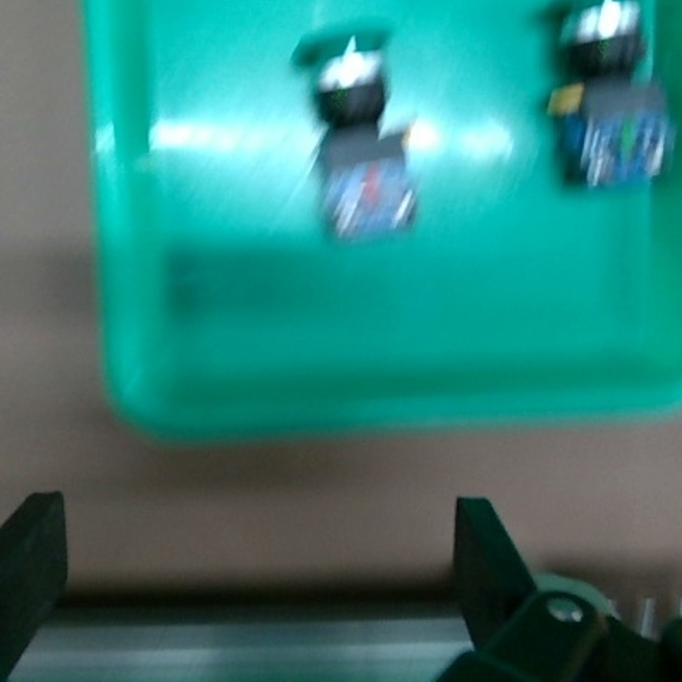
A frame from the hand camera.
Prompt: The green tray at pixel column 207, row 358 closer than 70 millimeters to the fingertips? Answer yes or no.
Response: No

